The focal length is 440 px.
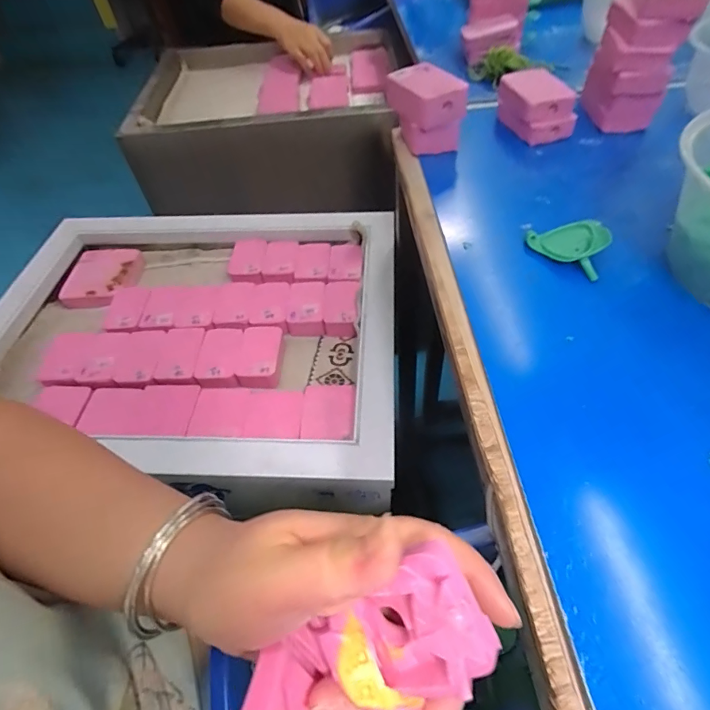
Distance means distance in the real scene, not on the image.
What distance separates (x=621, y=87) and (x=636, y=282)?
210 mm

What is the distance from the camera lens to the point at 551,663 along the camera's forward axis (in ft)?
0.574

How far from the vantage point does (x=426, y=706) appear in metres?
0.163

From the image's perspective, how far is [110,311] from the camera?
1.882ft

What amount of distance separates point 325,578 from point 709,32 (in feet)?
1.871

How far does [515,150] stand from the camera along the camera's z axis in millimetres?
414

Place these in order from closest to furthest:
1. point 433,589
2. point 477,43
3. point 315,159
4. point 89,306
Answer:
point 433,589 → point 477,43 → point 89,306 → point 315,159

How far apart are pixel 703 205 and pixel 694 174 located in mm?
21

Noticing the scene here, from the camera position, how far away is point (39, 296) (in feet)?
1.933

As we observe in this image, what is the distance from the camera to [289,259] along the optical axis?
0.606m

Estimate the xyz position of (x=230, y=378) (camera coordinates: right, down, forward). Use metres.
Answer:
(-0.140, 0.026, 0.488)

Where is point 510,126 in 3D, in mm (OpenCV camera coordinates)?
(151, -221, 421)

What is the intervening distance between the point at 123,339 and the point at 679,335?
0.540 metres

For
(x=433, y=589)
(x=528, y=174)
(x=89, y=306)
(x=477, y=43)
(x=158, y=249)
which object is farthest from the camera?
(x=158, y=249)

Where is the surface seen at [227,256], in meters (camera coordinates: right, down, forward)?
(-0.191, -0.147, 0.652)

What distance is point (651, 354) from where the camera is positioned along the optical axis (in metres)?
0.260

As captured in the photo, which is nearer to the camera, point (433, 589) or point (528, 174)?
point (433, 589)

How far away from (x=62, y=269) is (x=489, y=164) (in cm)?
58.2

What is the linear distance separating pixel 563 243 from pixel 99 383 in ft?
1.591

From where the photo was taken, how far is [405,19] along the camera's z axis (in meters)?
0.787

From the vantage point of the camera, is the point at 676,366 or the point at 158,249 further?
the point at 158,249

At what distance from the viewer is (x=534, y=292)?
12.15 inches
